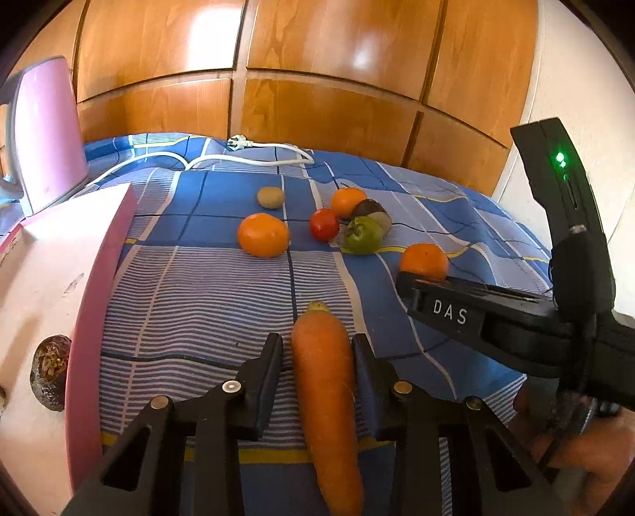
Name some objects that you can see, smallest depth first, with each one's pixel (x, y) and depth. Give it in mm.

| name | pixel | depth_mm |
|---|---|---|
| orange tangerine | [261, 235] | 172 |
| green tomato | [363, 235] | 197 |
| red tomato | [324, 225] | 206 |
| small beige potato | [269, 197] | 239 |
| orange tangerine | [343, 202] | 239 |

